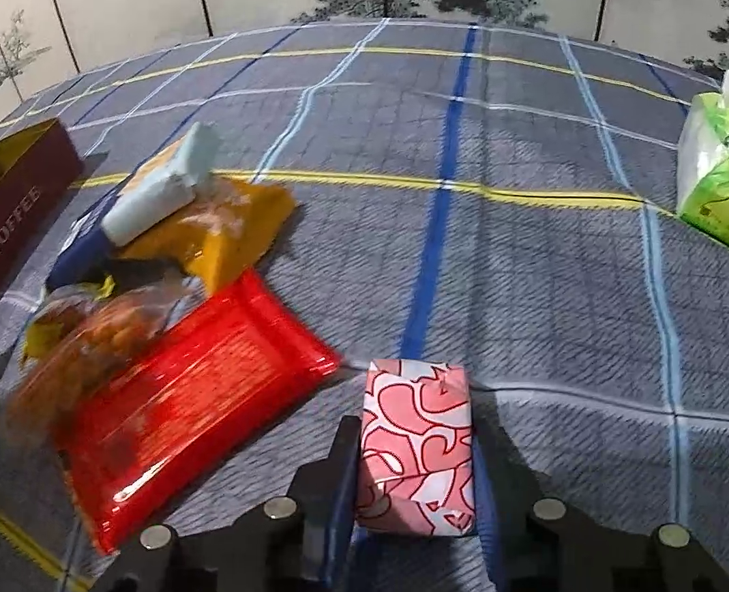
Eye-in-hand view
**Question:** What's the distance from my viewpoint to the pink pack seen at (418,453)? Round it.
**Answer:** Around 10 cm

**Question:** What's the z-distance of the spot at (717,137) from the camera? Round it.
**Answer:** Around 15 cm

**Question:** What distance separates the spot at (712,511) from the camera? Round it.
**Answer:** Around 9 cm

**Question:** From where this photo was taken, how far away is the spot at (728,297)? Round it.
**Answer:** Around 14 cm

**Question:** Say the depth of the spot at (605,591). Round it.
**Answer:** Around 5 cm

